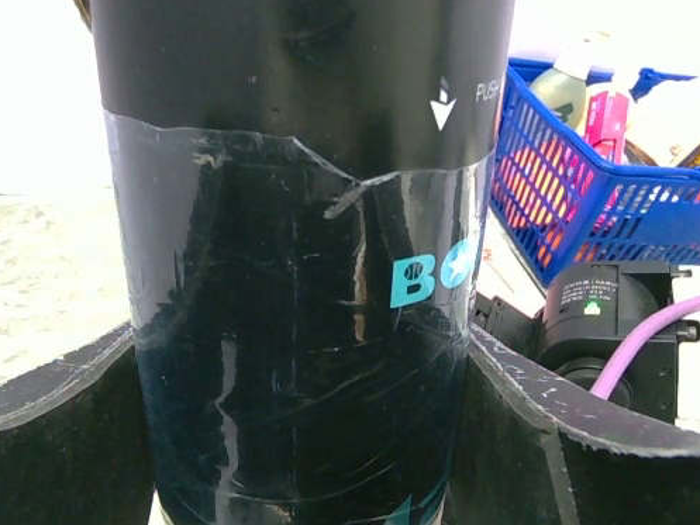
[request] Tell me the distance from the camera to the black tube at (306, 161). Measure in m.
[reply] That's 0.066 m.
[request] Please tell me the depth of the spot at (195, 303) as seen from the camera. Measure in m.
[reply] Roughly 0.079 m from the viewpoint.
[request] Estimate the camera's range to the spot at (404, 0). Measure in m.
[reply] The spot at (404, 0) sits about 0.060 m away.
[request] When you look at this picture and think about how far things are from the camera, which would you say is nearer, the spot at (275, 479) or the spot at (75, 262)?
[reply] The spot at (275, 479) is the nearer one.
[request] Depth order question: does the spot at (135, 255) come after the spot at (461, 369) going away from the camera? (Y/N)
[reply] N.
